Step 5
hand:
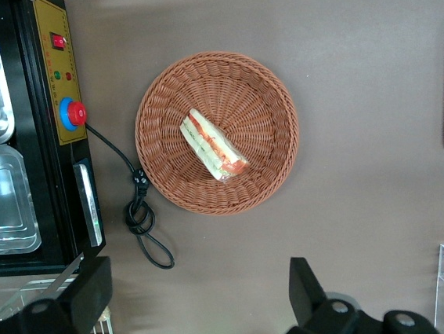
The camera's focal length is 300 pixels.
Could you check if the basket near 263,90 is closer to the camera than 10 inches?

no

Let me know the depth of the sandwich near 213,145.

Close to 19.9 inches.

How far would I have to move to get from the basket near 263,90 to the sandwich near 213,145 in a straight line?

roughly 5.6 inches

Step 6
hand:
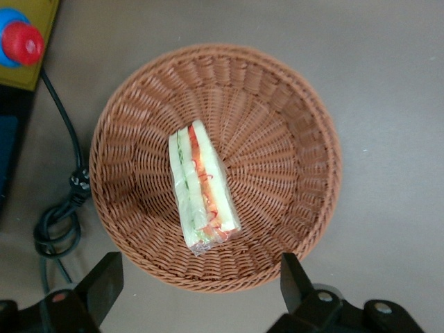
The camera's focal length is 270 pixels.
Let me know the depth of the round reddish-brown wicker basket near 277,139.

It's roughly 13.7 inches from the lens.

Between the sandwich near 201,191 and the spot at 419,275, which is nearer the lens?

I'd say the sandwich near 201,191.

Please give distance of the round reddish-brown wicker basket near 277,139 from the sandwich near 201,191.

Best guess: 5.3 inches.

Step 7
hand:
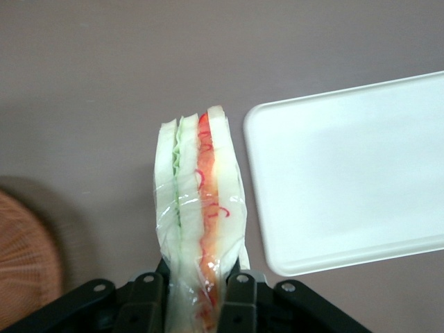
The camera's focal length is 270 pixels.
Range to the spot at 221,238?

5.0 inches or so.

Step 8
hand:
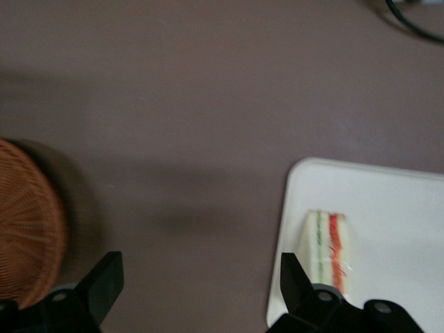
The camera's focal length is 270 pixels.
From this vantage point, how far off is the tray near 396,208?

Roughly 14.2 inches.

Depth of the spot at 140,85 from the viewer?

It's 15.5 inches away.

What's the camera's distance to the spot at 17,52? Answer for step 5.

17.5 inches or so.

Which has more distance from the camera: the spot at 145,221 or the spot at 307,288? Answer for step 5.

the spot at 145,221

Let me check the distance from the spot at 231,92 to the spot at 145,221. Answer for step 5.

Looks like 12.6 inches.

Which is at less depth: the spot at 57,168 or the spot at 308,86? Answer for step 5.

That's the spot at 57,168.

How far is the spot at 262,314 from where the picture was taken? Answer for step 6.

Roughly 15.5 inches.

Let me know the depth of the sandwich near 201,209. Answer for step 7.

I'd say 5.2 inches.

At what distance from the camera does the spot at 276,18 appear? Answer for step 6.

Approximately 13.5 inches.

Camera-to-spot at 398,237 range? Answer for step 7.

It's about 16.4 inches away.

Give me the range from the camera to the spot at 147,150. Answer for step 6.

Looks like 13.9 inches.

